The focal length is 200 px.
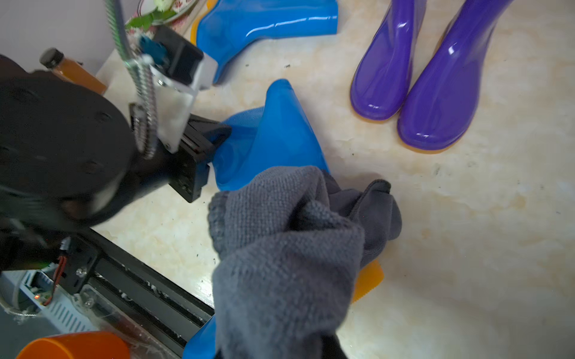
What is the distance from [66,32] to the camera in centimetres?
53.3

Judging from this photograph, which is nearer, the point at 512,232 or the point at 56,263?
the point at 512,232

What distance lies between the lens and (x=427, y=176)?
281 millimetres

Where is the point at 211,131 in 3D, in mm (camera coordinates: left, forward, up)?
(84, 244, 47)

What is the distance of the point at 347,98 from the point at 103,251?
0.505 m

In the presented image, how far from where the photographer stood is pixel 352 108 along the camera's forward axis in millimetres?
345

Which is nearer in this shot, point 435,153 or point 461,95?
point 461,95

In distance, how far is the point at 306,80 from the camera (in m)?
0.389

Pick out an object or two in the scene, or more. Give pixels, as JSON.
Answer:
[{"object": "dark grey cloth", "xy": [287, 248]}]

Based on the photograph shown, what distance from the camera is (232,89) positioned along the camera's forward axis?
16.74 inches

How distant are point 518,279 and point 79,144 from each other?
40.4 cm

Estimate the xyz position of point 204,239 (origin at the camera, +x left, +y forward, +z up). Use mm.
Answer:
(123, 327, -102)

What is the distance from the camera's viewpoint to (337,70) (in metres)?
0.380

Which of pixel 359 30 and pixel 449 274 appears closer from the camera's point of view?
pixel 449 274

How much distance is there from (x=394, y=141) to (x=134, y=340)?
472mm

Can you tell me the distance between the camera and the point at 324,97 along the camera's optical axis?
366 millimetres

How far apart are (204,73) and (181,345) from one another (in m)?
0.327

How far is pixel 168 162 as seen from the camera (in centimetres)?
19.6
